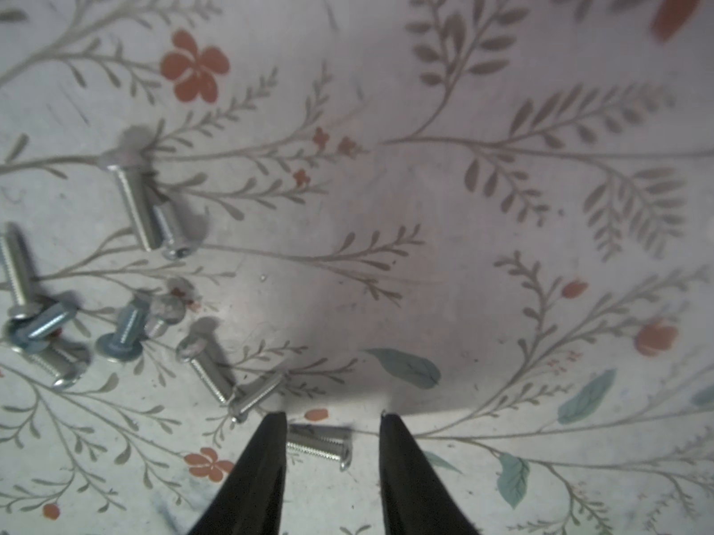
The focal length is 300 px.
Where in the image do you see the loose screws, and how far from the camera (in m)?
(125, 333), 0.081 m

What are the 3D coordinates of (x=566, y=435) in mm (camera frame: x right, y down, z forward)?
(73, 55, 114)

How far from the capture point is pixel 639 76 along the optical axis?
7.1 cm

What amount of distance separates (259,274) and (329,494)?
0.09 metres

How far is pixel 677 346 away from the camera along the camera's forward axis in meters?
0.10

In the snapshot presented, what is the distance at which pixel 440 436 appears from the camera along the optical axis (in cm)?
11.1

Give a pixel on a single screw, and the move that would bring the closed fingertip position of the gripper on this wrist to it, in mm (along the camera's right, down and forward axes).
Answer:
(318, 446), offset (-6, 11, 13)

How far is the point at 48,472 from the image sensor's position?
0.11 m

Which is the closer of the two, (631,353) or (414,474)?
(414,474)

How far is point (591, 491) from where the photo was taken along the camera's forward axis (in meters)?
0.13

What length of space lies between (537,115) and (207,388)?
0.11 metres

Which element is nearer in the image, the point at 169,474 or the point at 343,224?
the point at 343,224

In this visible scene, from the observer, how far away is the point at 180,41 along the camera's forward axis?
0.202 ft

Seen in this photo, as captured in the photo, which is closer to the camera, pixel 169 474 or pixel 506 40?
pixel 506 40

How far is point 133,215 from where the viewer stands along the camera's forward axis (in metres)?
0.07

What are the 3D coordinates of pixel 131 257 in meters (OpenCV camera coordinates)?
(-0.064, -0.003, 0.079)

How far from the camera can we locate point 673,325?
9.8cm

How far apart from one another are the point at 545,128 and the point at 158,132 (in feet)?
0.30

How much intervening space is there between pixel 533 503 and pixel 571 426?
0.04 metres
